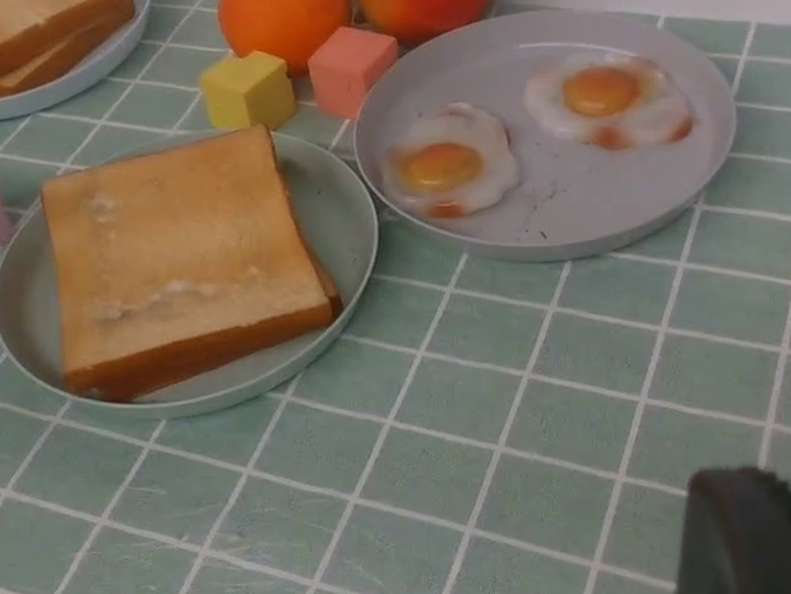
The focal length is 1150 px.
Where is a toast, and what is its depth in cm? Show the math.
Pixel: (195, 282)
Edge pixels: (58, 297), (302, 234)
Apparent size = sqrt((302 - 58)^2 + (297 - 234)^2) = 252 px
True size ≈ 11.1 cm
Distance from the camera = focal length * true size / apparent size = 1150 * 11.1 / 252 = 50.7 cm
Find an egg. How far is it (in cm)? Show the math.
Pixel: (450, 161)
Edge pixels: (393, 191), (507, 137)
Apparent size = sqrt((507 - 393)^2 + (191 - 137)^2) = 126 px
True size ≈ 6.7 cm
Distance from the camera = focal length * true size / apparent size = 1150 * 6.7 / 126 = 61.2 cm
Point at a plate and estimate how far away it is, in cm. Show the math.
Pixel: (597, 196)
Edge pixels: (355, 136), (734, 136)
Apparent size = 734 - 355 = 379 px
True size ≈ 18.5 cm
Distance from the camera = focal length * true size / apparent size = 1150 * 18.5 / 379 = 56.1 cm
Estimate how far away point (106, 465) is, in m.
0.500
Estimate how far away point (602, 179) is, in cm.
56.4
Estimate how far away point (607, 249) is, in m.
0.530
